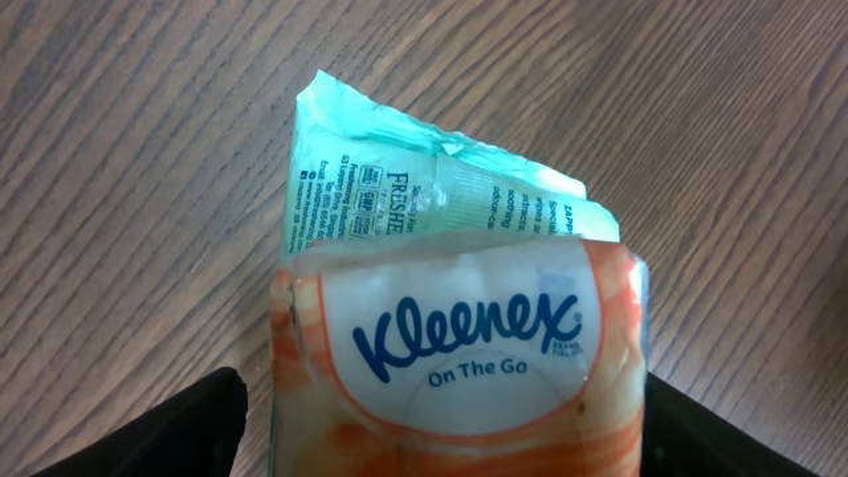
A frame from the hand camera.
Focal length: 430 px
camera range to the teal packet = 3.3 inches
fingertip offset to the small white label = 0.3 inches to the right; 1.4 inches up; 1.0 inches back
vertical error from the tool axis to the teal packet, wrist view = 1.8 inches up
